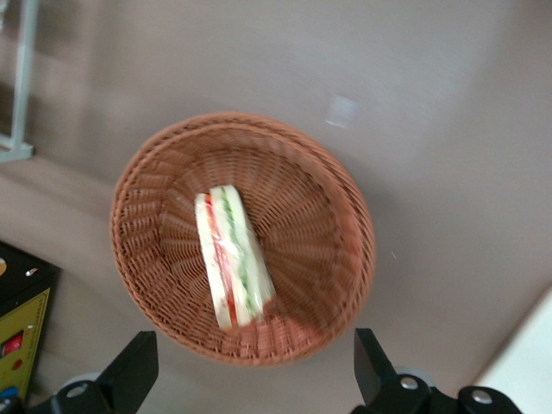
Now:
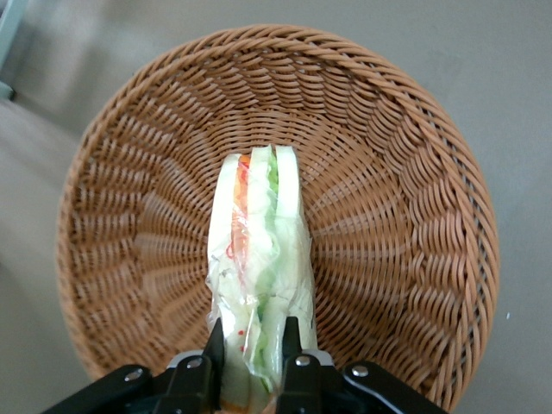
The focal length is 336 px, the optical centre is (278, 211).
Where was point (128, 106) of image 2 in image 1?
[140, 170]
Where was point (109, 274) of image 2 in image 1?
[151, 270]
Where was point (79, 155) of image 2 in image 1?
[115, 205]
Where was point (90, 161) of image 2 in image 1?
[123, 207]
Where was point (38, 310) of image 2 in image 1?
[102, 295]
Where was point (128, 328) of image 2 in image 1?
[171, 298]
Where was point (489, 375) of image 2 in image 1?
[386, 286]
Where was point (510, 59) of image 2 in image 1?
[382, 100]
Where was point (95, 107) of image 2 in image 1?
[103, 154]
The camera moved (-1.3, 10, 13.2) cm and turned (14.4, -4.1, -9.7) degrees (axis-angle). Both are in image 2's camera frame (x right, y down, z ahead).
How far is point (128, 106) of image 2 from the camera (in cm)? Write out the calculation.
Match in image 1: (140, 170)
Lens distortion: small
Corrected for the turn = (140, 170) rotated by (-14.4, 4.1, 9.7) degrees = (170, 234)
Shift in y = 234 - 106 = 128 px
Pixels from centre = 234 - 211 = 23 px
Depth = (focal length × move down - pixels from centre × move ahead) / shift = (336 × 10 - 23 × 13.2) / 128 = (3360 - 303.6) / 128 = 3056.4 / 128 = 23.9 cm
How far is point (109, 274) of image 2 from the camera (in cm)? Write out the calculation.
Match in image 1: (151, 270)
Lens distortion: small
Corrected for the turn = (151, 270) rotated by (-14.4, 4.1, 9.7) degrees = (154, 338)
Shift in y = 338 - 274 = 64 px
Pixels from centre = 338 - 211 = 127 px
Depth = (focal length × move down - pixels from centre × move ahead) / shift = (336 × 10 - 127 × 13.2) / 64 = (3360 - 1676.4) / 64 = 1683.6 / 64 = 26.3 cm
